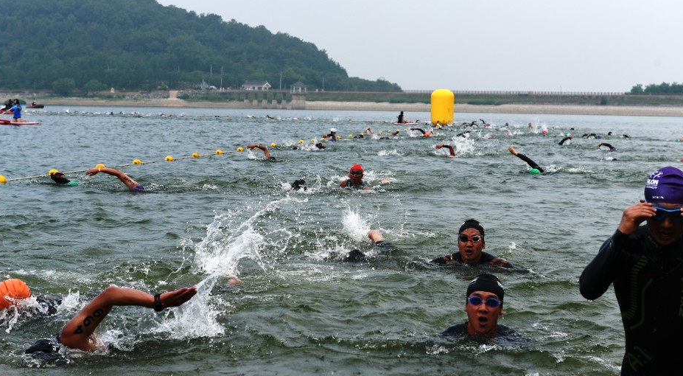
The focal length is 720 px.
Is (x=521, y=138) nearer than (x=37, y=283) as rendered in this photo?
No

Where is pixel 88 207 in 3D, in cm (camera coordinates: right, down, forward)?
(-522, 40, 1478)

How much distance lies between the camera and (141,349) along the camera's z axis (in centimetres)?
678

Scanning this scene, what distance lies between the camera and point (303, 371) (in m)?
6.30

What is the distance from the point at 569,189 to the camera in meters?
18.9

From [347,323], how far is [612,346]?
8.78 feet

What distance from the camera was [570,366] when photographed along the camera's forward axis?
6.48 meters

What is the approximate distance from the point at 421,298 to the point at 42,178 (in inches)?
561

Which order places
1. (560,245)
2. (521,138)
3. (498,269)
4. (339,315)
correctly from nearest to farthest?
(339,315) → (498,269) → (560,245) → (521,138)

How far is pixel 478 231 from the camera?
9.15 metres

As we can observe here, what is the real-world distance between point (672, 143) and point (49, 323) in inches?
1503

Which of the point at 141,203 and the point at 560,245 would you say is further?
the point at 141,203

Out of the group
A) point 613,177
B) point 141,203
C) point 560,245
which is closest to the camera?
point 560,245

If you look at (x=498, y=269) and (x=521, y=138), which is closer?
(x=498, y=269)

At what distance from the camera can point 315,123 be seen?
63.2m

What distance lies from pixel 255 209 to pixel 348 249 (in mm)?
4173

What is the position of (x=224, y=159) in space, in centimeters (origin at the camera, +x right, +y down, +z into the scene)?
(-419, -101, 2560)

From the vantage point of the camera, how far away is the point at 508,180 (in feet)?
66.7

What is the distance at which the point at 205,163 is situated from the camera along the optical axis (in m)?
24.3

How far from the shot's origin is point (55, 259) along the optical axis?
411 inches

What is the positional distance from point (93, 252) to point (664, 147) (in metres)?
31.8

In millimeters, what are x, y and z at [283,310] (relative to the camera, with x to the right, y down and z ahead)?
(-654, 1378, 8032)

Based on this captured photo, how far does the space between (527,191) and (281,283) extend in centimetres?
1085
